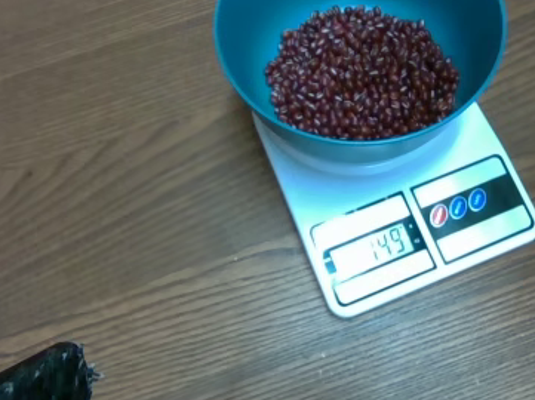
- How far must the end effector travel sideways and vertically to aim directly at the blue bowl at (x=236, y=36)? Roughly is fine.
- It needs 5 centimeters left and 3 centimeters up.
- Distance the end effector must still advance to draw even with the scale at (x=504, y=224)? Roughly is fine.
- 21 centimeters from the fingertips.
- The blue bowl at (x=236, y=36) — how far ahead of the fingertips along the approach axis? Roughly is fine.
- Roughly 24 centimeters.
- How far to the left or right of where the gripper is pointing is the scale at (x=504, y=224)? Roughly is fine.
- Approximately 12 centimeters right.
